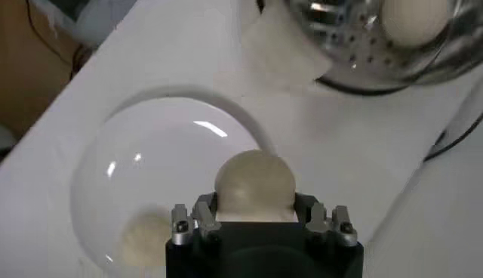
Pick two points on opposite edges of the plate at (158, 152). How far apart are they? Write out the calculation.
Actual size ≈ 29.5 cm
Opposite edges: (76, 235), (212, 106)
Size in the image = √((212 − 76)² + (235 − 106)²) = 187 px
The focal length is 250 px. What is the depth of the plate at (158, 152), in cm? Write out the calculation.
Distance = focal length × actual size ÷ size in the image = 250 × 29.5 ÷ 187 = 39.4 cm
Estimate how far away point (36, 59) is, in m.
1.017
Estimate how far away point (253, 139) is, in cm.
41.1
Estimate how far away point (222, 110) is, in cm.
40.0
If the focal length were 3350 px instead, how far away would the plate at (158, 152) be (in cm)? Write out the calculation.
Distance = focal length × actual size ÷ size in the image = 3350 × 29.5 ÷ 187 = 528.5 cm
